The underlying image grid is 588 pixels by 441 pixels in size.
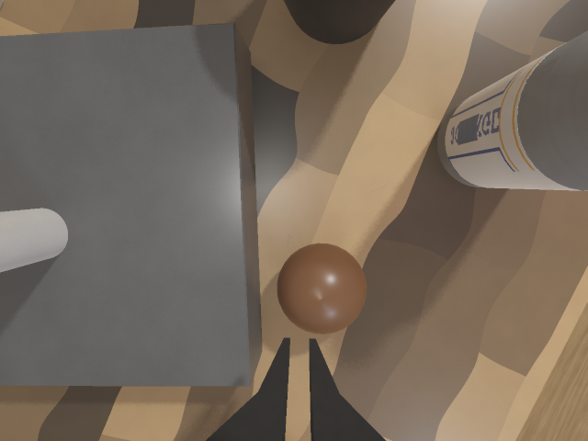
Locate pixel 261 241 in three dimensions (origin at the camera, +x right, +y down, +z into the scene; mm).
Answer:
(-21, 13, 250)

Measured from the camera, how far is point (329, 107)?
23.9 cm

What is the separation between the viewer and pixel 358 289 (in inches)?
8.15

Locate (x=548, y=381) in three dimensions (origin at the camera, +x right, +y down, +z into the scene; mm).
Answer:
(707, 447, 1083)

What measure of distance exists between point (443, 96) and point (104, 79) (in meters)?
0.19

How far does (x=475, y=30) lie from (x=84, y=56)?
21.8cm

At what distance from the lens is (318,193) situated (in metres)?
0.24

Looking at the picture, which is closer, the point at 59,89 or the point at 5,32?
the point at 59,89

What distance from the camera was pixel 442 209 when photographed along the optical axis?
24.1 centimetres

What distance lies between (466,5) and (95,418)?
14.03 inches

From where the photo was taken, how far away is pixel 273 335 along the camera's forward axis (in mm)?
256

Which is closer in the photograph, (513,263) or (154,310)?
(154,310)

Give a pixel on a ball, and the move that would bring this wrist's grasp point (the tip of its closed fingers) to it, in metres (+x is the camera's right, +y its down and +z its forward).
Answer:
(322,288), offset (0.012, -0.014, 0.046)

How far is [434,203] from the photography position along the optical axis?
0.24 m

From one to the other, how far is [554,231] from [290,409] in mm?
201

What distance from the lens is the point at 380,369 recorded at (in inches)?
9.98

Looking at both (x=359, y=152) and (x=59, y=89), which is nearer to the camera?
(x=59, y=89)

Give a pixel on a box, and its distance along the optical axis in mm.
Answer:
(132, 208), 205 mm

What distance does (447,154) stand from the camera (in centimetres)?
22.2

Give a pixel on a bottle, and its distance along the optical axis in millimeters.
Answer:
[525, 127], 138 millimeters
